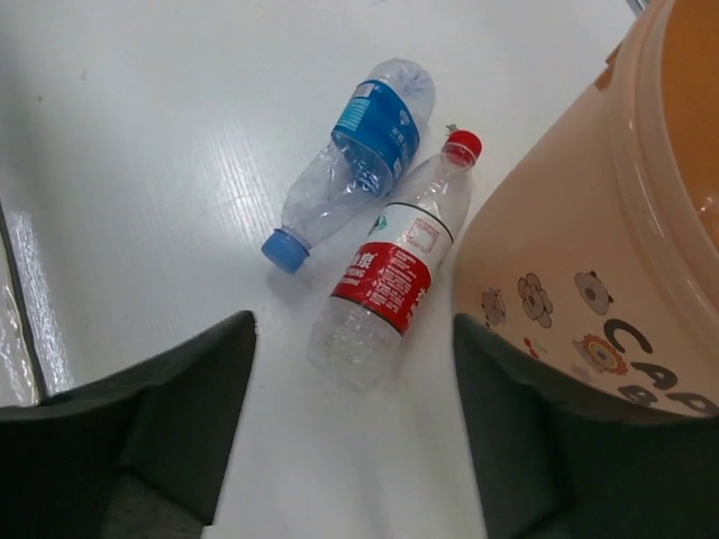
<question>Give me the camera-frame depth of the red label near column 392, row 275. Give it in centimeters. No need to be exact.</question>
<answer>31 centimetres.</answer>
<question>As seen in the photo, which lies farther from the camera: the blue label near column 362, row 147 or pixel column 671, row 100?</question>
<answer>The blue label near column 362, row 147.</answer>
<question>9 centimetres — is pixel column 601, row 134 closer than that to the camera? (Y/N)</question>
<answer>N.</answer>
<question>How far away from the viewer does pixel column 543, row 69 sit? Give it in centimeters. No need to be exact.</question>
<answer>48 centimetres.</answer>
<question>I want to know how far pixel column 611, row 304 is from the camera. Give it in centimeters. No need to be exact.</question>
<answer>19 centimetres.</answer>
